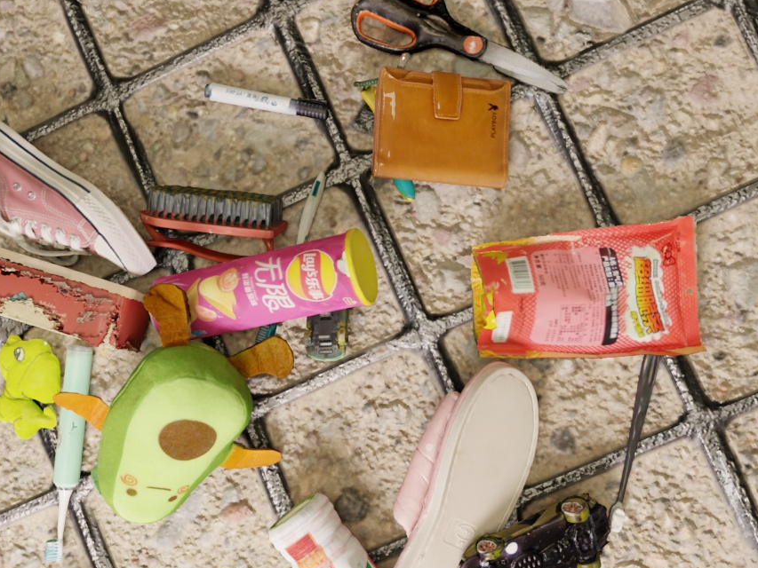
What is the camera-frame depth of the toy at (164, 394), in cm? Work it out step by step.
Edges: (98, 451), (293, 354)
Physical size parallel to the image plane ≈ 20.6 cm
Apparent size = √((293 − 98)² + (451 − 354)²) = 218 px
Focal length ≈ 820 px
Depth = focal length × physical size / apparent size = 820 × 20.6 / 218 = 77.5 cm
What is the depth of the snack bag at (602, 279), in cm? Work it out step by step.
Edges: (472, 300), (697, 285)
Physical size parallel to the image plane ≈ 20.8 cm
Apparent size = √((697 − 472)² + (300 − 285)²) = 225 px
Depth = focal length × physical size / apparent size = 820 × 20.8 / 225 = 75.8 cm
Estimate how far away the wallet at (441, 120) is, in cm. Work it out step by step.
Edges: (373, 127), (509, 127)
Physical size parallel to the image plane ≈ 13.1 cm
Apparent size = 509 − 373 = 136 px
Depth = focal length × physical size / apparent size = 820 × 13.1 / 136 = 79.0 cm
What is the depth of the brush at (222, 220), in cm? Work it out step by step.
Edges: (140, 215), (286, 228)
Physical size parallel to the image plane ≈ 14.6 cm
Apparent size = √((286 − 140)² + (228 − 215)²) = 147 px
Depth = focal length × physical size / apparent size = 820 × 14.6 / 147 = 81.4 cm
